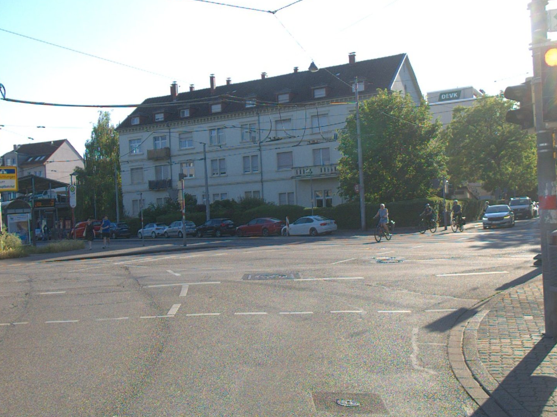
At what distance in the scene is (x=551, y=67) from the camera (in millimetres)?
6968

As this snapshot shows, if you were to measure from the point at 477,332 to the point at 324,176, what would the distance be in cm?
5914

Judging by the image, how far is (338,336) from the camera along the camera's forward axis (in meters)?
7.58

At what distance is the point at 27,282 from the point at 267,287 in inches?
258

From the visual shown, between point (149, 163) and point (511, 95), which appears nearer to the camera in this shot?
point (511, 95)

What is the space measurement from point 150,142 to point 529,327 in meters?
74.5

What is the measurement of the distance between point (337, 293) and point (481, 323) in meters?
3.25

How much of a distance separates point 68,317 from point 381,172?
40.5 metres

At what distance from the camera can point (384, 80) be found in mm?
67043

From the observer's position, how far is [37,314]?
991 centimetres

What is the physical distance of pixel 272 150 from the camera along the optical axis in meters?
71.1

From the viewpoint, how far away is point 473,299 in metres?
10.2

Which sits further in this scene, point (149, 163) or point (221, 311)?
point (149, 163)

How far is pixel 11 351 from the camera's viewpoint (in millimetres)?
7176

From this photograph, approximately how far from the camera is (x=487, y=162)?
257 feet

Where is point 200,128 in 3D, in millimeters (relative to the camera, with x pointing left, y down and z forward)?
(9433, -9242, 75626)

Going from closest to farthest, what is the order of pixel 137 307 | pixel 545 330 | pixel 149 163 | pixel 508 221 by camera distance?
pixel 545 330 → pixel 137 307 → pixel 508 221 → pixel 149 163

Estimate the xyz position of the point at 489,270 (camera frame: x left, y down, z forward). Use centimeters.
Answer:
(-460, 130, 1390)

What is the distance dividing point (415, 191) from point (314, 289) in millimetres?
38063

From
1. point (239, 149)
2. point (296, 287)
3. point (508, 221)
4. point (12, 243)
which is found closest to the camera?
point (296, 287)

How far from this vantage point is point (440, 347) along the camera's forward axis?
7.01 metres

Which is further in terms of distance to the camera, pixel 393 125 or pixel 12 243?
pixel 393 125

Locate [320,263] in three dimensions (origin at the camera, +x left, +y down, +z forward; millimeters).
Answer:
(-1094, 1377, 16426)
